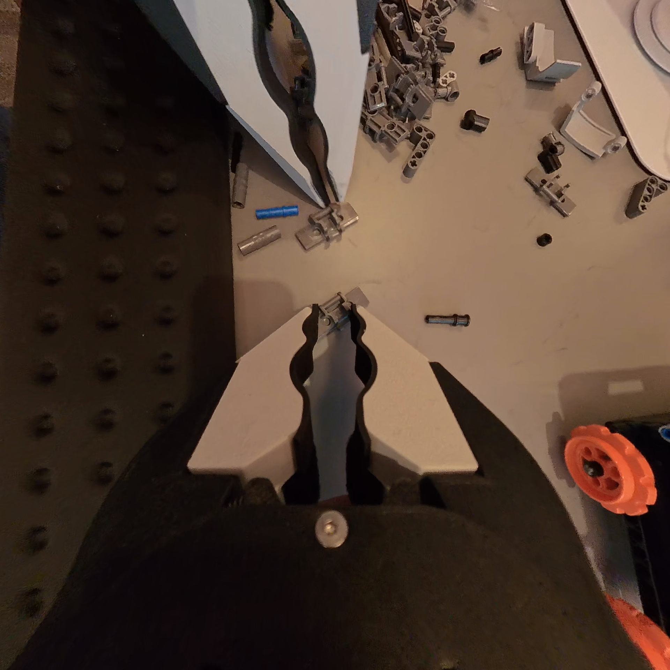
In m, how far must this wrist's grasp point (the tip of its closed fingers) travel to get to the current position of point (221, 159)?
0.10

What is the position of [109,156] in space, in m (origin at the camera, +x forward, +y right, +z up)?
(0.135, -0.108, 0.085)

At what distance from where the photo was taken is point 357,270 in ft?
0.54

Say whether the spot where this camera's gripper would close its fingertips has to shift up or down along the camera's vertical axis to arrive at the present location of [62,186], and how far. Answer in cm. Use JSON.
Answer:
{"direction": "up", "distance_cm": 5.4}

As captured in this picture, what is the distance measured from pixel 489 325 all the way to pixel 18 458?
233mm

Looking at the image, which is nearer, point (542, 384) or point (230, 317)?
point (230, 317)

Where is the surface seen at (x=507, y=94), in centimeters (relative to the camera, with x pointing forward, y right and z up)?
(19.8, 12.2, 17.0)

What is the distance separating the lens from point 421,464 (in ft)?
0.21

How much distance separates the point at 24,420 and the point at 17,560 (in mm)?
52

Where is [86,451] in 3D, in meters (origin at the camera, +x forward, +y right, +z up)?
(0.115, -0.102, -0.048)

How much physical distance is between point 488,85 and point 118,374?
288 mm

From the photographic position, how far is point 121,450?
117 mm

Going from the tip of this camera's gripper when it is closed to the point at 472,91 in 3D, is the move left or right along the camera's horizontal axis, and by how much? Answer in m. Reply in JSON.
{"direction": "right", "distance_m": 0.095}

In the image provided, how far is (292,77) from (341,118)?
93mm

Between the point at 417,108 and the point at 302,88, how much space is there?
7.1 centimetres

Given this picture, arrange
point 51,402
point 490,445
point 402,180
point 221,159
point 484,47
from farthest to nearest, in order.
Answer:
point 484,47 > point 402,180 > point 221,159 > point 51,402 > point 490,445

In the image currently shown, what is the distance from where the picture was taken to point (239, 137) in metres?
0.16

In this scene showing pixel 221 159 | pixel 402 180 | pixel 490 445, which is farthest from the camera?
pixel 402 180

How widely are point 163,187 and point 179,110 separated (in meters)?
0.04

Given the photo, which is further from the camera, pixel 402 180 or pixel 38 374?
pixel 402 180

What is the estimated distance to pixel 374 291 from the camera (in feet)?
0.54

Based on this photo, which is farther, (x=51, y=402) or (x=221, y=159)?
(x=221, y=159)

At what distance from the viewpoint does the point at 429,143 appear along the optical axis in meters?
0.17

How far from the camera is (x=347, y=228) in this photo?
0.17m

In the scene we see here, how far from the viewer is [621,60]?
0.21 m

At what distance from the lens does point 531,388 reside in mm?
166

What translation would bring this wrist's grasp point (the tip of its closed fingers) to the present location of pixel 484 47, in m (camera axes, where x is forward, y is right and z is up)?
(0.049, 0.107, 0.192)
